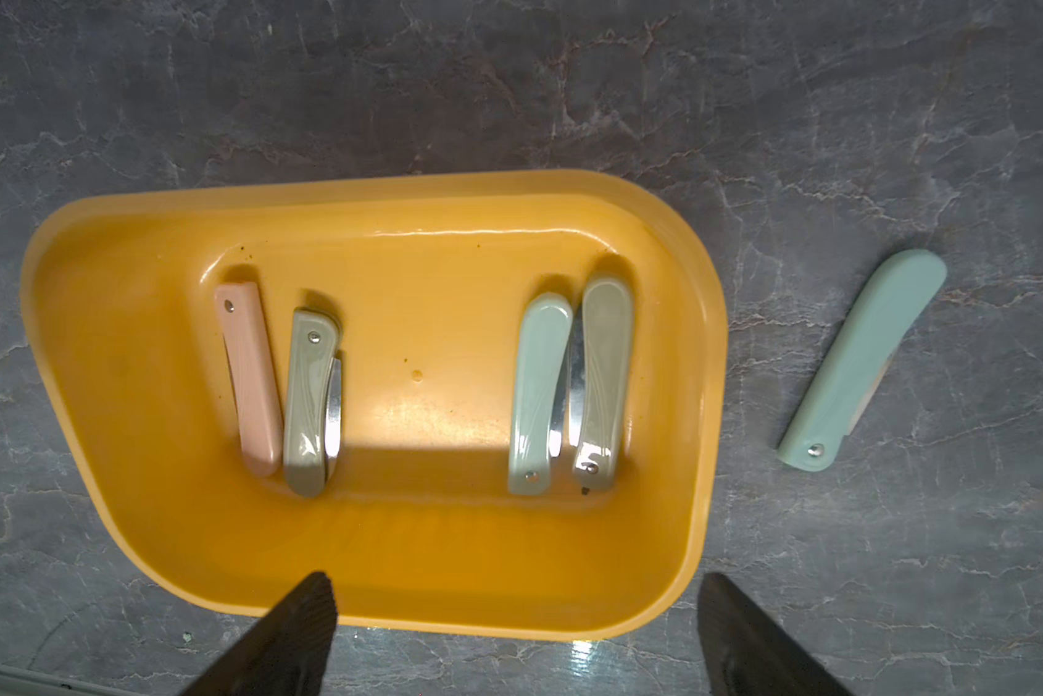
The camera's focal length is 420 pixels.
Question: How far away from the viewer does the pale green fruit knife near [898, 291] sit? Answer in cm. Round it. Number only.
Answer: 17

